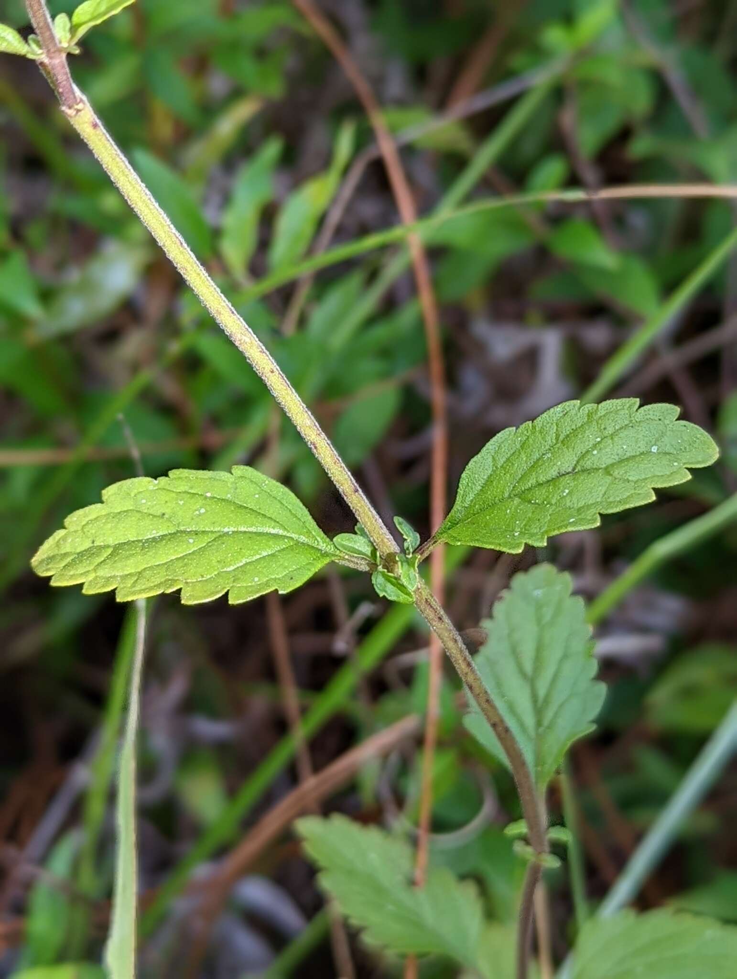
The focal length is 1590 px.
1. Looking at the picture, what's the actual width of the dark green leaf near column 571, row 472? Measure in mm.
about 17 mm
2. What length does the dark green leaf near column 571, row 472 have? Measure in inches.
about 1.5 in
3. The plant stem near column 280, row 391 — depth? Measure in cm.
about 20.4 cm
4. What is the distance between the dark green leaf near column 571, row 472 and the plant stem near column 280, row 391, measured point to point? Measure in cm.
about 4.1 cm
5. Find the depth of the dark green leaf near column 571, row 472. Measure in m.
about 0.215 m
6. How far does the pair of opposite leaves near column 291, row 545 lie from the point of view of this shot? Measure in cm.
about 21.6 cm
